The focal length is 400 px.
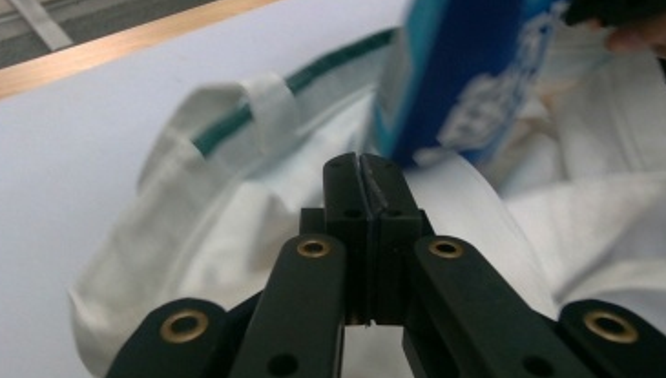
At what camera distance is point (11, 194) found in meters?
0.248

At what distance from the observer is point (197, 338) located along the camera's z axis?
0.058 metres

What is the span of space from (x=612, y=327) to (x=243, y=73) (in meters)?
0.337

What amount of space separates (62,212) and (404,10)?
396mm

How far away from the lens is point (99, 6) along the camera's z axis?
1.400 m

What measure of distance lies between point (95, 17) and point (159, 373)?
1651 millimetres

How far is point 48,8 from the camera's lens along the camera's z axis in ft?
4.406

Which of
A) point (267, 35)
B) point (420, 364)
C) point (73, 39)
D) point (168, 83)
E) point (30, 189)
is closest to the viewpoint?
point (420, 364)

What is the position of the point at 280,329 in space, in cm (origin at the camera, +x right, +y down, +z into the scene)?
(-0.8, 2.1, 5.8)

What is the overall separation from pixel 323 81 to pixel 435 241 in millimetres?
146

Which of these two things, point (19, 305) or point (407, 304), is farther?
point (19, 305)

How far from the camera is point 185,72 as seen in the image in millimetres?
341

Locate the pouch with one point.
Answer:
(464, 68)

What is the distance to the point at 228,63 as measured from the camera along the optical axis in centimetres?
35.6

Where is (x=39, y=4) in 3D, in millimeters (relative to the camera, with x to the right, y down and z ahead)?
(-971, -610, 1295)

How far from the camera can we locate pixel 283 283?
0.067 meters

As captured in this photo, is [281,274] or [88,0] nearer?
[281,274]

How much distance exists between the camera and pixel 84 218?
24.7 centimetres
